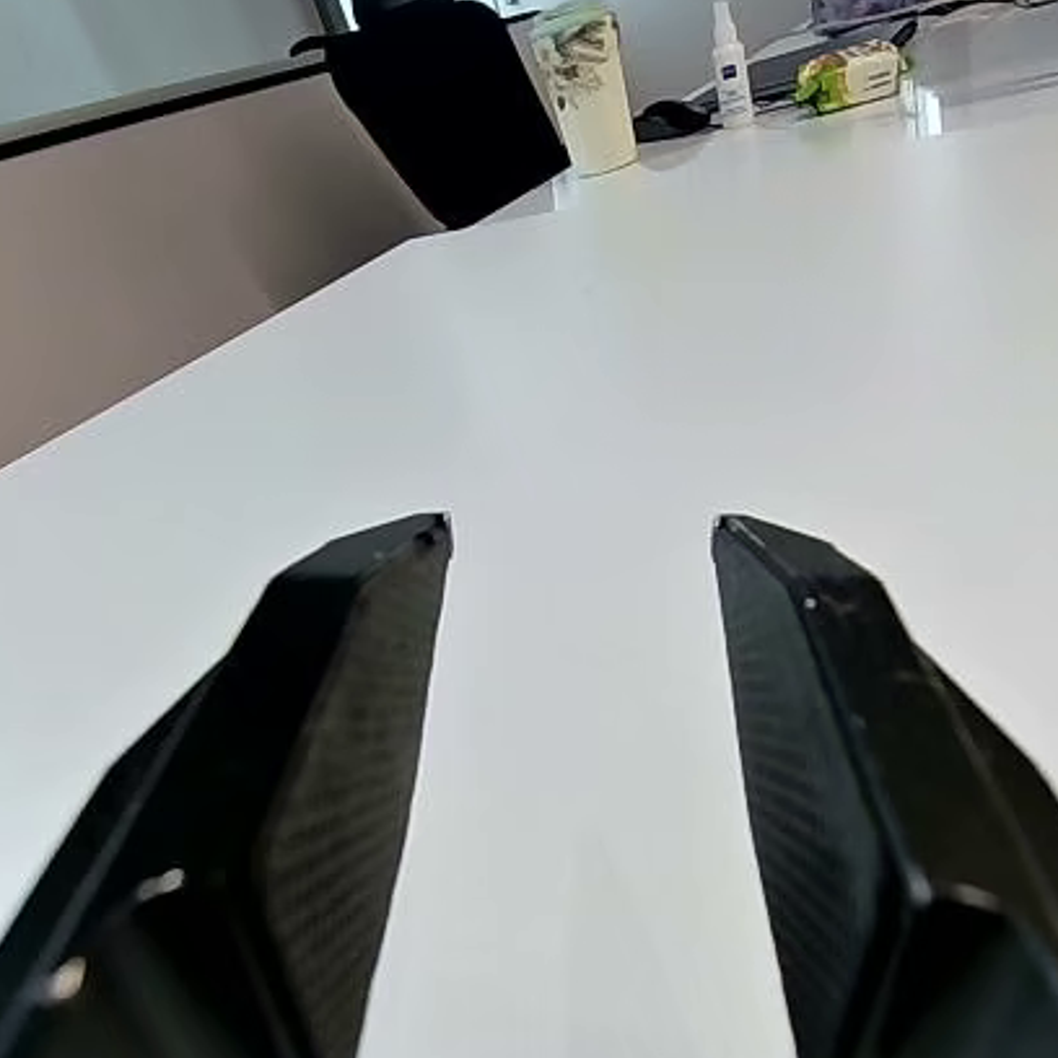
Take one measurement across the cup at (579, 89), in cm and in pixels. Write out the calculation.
Physical span ~ 7.9 cm
Endpoints: (548, 97), (624, 78)
Apparent span = sqrt((624 - 548)**2 + (97 - 78)**2) = 78 px
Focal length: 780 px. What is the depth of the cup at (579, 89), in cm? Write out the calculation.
Distance = focal length * physical span / apparent span = 780 * 7.9 / 78 = 79.0 cm
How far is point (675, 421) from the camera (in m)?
0.31
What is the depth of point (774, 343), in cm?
34.2
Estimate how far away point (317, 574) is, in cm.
7.3
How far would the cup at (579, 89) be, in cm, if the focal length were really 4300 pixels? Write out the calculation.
Distance = focal length * physical span / apparent span = 4300 * 7.9 / 78 = 435.5 cm
